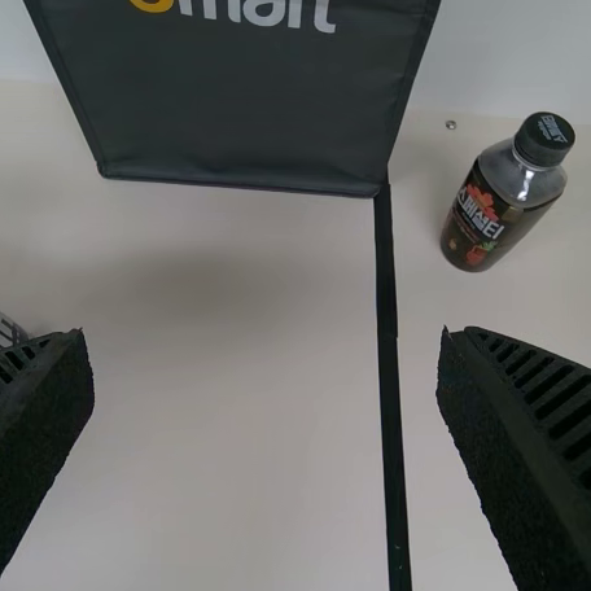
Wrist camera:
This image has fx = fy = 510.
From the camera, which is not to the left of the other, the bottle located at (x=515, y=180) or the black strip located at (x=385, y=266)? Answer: The bottle
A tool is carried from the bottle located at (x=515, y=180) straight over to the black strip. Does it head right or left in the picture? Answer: Left
